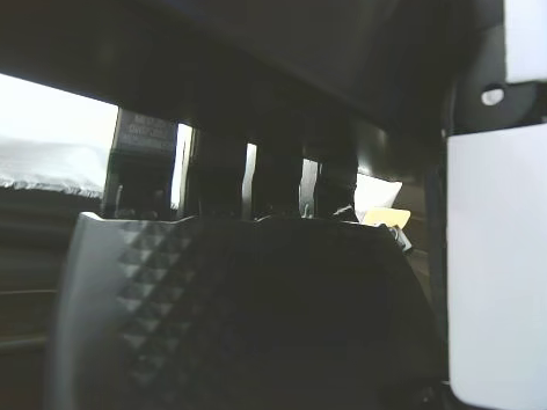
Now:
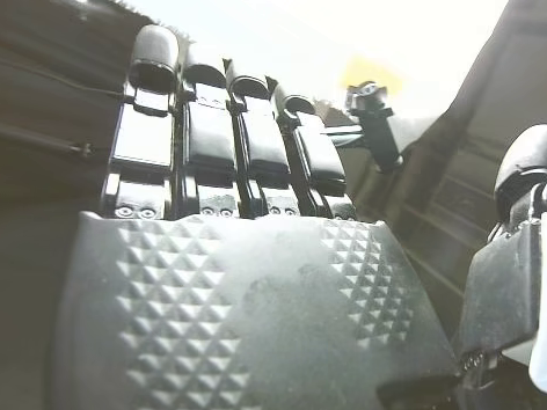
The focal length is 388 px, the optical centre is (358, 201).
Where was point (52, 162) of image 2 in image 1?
[39, 355]
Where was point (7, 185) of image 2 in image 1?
[1, 403]
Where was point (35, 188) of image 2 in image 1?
[30, 392]
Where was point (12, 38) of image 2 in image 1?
out of view
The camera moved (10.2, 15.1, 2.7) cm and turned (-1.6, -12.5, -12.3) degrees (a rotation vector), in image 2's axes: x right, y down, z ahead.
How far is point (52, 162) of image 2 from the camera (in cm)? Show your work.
Match in image 1: (39, 355)
Lens distortion: too large to triangulate
Depth by eye ≈ 51.1 cm
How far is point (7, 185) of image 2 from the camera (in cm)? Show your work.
Match in image 1: (1, 403)
Lens distortion: too large to triangulate
Depth by eye ≈ 46.4 cm
